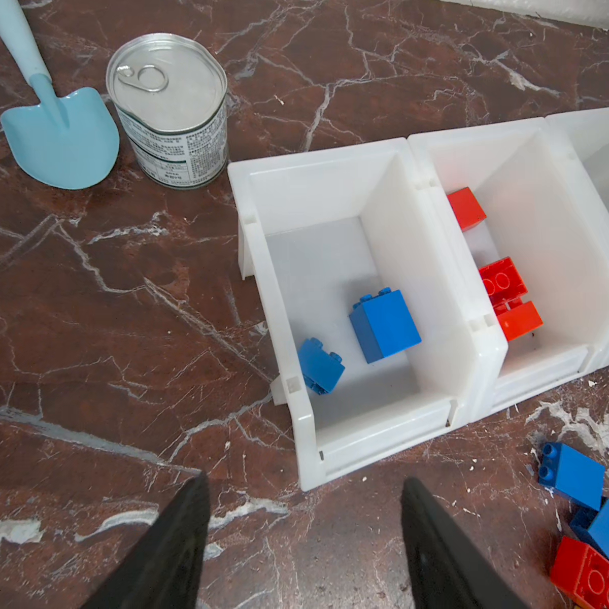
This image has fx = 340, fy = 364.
Moving the red lego at 470,214 away from the photo's centre by pushing: which side is the pusher on, left or right? Return JSON.
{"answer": "left"}
Suppose the red lego at 470,214 gets nudged to the left in the picture; would it end up more centred? Return JSON.
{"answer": "yes"}
